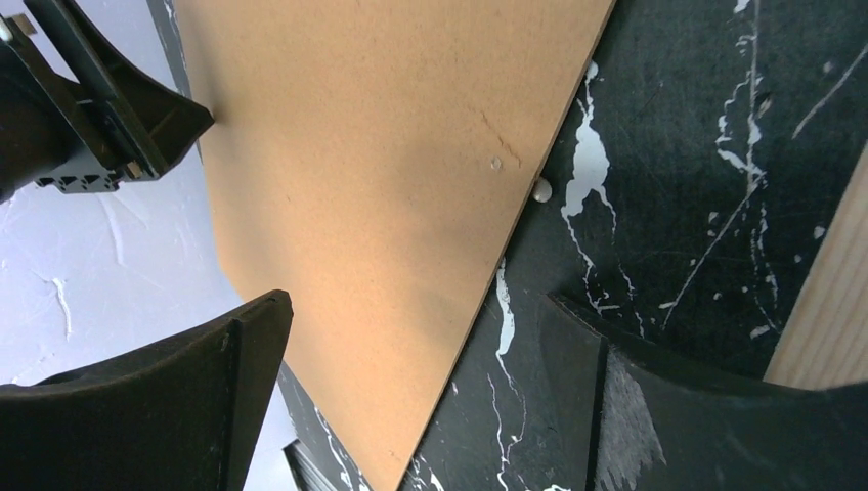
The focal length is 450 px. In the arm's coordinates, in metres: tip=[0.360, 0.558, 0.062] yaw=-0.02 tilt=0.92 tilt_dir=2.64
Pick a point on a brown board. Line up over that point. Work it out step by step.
Brown board: pixel (387, 102)
Where the gripper would land: (481, 267)
Offset right in the image ≈ -0.053 m
Offset up in the image ≈ 0.054 m
Image right, in the arm's axes = (cos(yaw), sin(yaw)) = (cos(-0.02), sin(-0.02)) = (1.000, -0.020)
Image up, in the arm's axes = (-sin(yaw), cos(yaw)) = (0.020, 1.000)
Move = offset right · image right + offset up · image up = -0.053 · (1.000, -0.020) + 0.054 · (0.020, 1.000) = (-0.052, 0.055) m
Goal = tip + move = (0.360, 0.558) + (-0.052, 0.055) = (0.308, 0.613) m
Length of the move = √((-0.052)² + 0.055²) = 0.076 m
Lined up before the move (within 0.02 m)? 0.076 ≥ 0.02, so no
